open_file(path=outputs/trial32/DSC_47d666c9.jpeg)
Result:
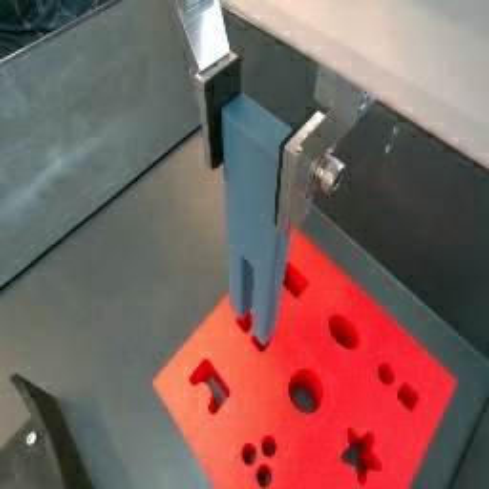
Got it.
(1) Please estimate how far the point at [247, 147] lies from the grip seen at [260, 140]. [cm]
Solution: 0.9
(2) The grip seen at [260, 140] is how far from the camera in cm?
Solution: 12.7
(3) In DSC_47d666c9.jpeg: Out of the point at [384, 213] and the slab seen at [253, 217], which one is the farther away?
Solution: point at [384, 213]
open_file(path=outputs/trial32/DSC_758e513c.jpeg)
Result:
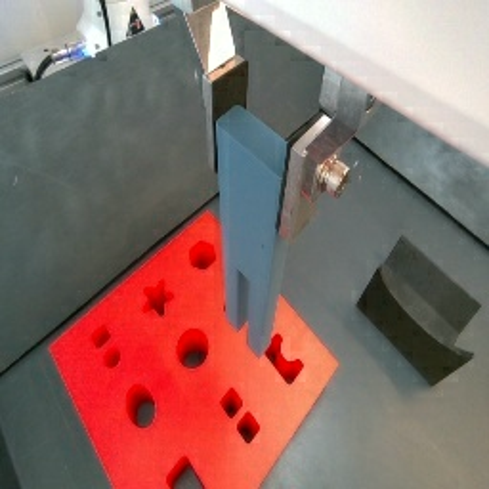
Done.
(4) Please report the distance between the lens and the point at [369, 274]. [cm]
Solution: 45.5
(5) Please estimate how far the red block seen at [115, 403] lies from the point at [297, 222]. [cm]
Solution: 26.5
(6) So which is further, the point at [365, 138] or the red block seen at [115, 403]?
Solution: point at [365, 138]
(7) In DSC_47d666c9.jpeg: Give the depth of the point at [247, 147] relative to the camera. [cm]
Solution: 13.4
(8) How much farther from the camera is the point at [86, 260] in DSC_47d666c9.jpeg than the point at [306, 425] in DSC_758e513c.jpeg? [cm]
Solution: 10.6
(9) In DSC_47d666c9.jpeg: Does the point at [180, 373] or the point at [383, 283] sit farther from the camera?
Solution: point at [383, 283]
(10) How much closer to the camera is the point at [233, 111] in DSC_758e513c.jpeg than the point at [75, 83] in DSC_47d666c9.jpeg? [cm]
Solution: 34.3
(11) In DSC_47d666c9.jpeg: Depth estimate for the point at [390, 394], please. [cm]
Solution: 30.7
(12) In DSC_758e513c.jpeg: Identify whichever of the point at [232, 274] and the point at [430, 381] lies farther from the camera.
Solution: point at [430, 381]
